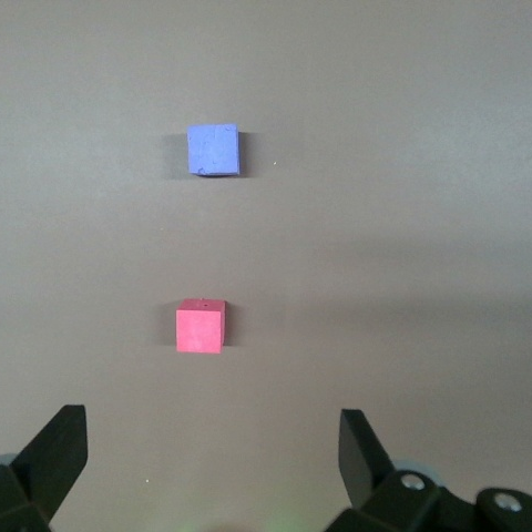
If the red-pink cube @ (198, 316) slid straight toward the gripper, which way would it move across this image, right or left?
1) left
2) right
2) right
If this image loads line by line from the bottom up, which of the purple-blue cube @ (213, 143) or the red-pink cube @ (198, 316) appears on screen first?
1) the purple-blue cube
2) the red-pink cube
2) the red-pink cube
